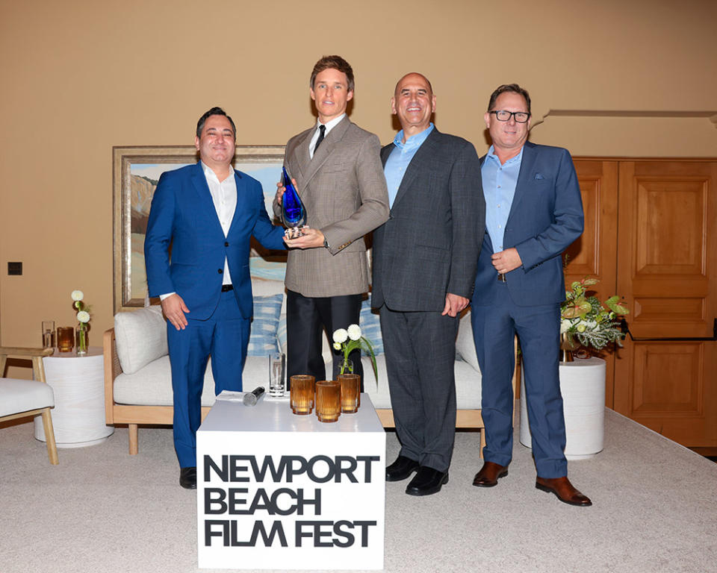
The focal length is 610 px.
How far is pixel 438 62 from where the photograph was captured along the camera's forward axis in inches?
165

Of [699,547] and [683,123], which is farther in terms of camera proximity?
[683,123]

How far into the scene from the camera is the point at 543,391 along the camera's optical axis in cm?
271

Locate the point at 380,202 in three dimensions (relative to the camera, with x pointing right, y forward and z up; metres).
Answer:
(0.09, 2.54, 0.35)

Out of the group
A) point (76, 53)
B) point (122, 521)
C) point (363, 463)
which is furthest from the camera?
point (76, 53)

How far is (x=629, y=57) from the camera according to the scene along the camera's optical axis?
13.9 ft

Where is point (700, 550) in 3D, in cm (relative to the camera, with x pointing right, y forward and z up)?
(124, 223, -96)

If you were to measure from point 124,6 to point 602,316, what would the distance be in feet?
12.1

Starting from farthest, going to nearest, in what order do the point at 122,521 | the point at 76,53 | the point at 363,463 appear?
the point at 76,53, the point at 122,521, the point at 363,463

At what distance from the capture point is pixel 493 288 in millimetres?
2746

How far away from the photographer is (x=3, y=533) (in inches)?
91.4

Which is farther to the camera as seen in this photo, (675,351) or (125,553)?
(675,351)

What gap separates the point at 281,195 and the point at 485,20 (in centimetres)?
255

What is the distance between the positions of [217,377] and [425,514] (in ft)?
3.74

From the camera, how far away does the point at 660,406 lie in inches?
179

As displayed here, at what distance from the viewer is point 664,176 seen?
14.6ft

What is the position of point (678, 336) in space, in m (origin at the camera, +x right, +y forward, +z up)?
(2.34, 4.50, -0.37)

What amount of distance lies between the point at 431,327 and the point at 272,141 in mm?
2143

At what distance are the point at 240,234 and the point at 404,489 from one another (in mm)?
1394

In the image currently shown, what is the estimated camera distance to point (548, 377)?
2.71 metres

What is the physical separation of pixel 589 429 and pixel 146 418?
2.39m

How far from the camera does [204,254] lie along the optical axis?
9.16 feet
